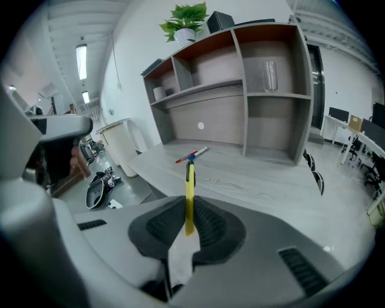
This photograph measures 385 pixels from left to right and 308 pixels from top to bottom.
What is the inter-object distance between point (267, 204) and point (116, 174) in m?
1.89

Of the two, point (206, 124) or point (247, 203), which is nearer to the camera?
point (247, 203)

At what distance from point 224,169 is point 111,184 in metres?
1.44

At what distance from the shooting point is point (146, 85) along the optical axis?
53.5 centimetres

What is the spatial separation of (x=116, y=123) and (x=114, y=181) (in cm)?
79.1

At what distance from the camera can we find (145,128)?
1131 mm

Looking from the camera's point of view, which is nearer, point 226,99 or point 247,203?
point 247,203

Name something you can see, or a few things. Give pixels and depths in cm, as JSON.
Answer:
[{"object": "yellow pen", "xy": [189, 195], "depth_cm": 11.0}, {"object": "red pen", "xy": [185, 158], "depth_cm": 48.5}]

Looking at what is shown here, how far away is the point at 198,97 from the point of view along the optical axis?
50.0cm

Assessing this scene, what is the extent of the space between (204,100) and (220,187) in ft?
1.60

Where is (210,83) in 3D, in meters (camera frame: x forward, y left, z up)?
(0.324, -0.081, 0.290)

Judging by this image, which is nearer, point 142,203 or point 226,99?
point 226,99

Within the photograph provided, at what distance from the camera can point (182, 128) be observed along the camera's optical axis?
0.72 metres

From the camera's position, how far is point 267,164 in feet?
1.04

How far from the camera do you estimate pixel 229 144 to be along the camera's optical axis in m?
0.53

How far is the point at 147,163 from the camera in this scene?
523 mm

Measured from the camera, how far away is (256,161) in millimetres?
350

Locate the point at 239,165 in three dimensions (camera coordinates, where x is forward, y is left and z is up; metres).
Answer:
(0.352, -0.202, -0.054)
